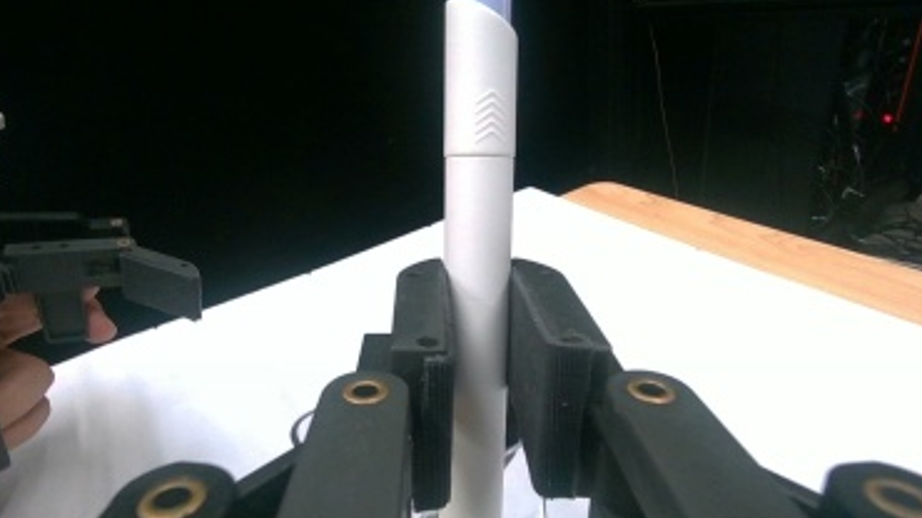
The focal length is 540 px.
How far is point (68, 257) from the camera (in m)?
0.229
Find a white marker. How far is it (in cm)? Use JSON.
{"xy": [487, 150], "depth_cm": 9.5}
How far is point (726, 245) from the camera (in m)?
0.443
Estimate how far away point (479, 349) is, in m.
0.100
